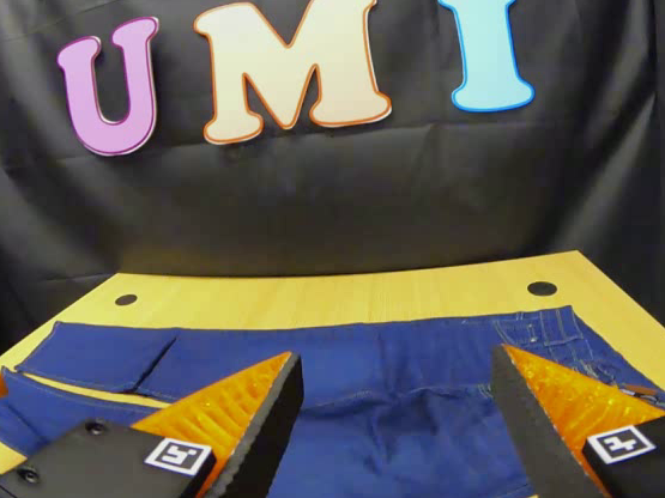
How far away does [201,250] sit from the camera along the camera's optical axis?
0.78m

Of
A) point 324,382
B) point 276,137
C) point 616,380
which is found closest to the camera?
point 616,380

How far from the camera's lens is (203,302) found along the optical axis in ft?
2.36

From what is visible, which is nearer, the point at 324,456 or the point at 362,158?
the point at 324,456

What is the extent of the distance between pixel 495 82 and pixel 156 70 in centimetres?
64.8

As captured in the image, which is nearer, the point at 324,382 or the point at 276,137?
the point at 324,382

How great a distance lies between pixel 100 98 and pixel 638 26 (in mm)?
1186

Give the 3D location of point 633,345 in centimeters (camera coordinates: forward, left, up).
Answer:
(38.9, -39.1, -17.3)

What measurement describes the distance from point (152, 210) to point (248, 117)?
0.31m

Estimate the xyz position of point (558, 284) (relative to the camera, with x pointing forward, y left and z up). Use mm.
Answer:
(583, -386, -85)

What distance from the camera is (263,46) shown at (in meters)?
0.58

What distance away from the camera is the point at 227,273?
0.80 meters

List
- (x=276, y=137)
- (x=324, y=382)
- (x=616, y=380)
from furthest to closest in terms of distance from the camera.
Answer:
(x=276, y=137) > (x=324, y=382) > (x=616, y=380)

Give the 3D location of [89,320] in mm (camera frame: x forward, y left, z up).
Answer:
(662, 500, -187)

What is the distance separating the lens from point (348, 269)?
0.77 metres

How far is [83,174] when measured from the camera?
0.71m

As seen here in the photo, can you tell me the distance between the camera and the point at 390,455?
352mm

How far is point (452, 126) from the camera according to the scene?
24.43 inches

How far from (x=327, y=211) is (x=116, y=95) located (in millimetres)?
510

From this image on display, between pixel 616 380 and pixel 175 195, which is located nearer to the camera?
pixel 616 380

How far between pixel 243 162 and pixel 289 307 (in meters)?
0.31

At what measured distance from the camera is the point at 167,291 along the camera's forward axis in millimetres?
770

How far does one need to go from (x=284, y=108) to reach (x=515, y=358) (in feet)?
2.00
